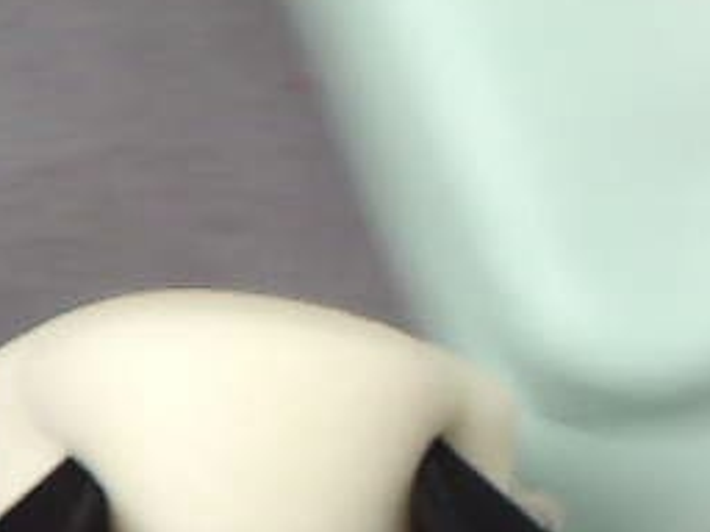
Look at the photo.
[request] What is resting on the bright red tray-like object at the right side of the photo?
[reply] The tray-like object at the right is pale mint green rather than red, and nothing can be seen resting on the visible part of it.
[request] Pick the farther one: pixel (145, 405) or pixel (170, 18). Answer in a sentence.
[reply] Comparing pixel (170, 18) and pixel (145, 405), the more distant object is pixel (170, 18).
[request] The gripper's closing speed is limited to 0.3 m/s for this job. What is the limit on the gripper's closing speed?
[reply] 0.3 m/s.
[request] Give me the range from the camera to the smooth off-white bun at (228, 525). Answer in a sentence.
[reply] The smooth off-white bun at (228, 525) sits 4.2 in from the camera.
[request] Depth ordering question: pixel (470, 295) in front of pixel (306, 497) relative to the camera?
[reply] no
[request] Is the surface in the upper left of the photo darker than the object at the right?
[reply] Yes, it is darker.
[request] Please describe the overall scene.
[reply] A smooth, rounded, cream-coloured object fills the lower left of the view, with dark gripper tips on either side of it. A pale green object with a rounded, raised edge occupies the right side. Both appear against a greyish-brown surface, and the image is rather blurry.
